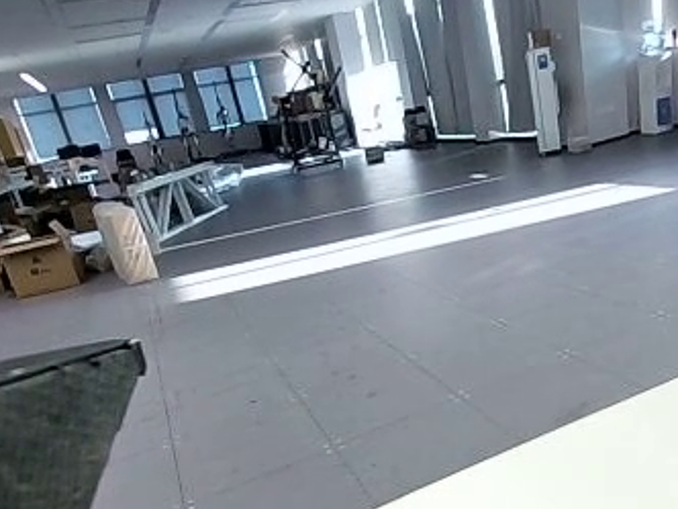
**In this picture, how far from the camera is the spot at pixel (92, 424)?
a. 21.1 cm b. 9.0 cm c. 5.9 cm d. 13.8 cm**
b.

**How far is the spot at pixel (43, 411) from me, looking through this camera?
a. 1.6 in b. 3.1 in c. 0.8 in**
b.

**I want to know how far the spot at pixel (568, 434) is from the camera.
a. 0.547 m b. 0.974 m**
a.

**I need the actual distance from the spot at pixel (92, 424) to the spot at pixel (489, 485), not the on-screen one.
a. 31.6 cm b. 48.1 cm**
b.

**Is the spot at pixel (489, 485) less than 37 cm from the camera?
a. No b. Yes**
a.

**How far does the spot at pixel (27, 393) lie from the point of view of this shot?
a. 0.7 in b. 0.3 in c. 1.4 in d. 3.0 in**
d.

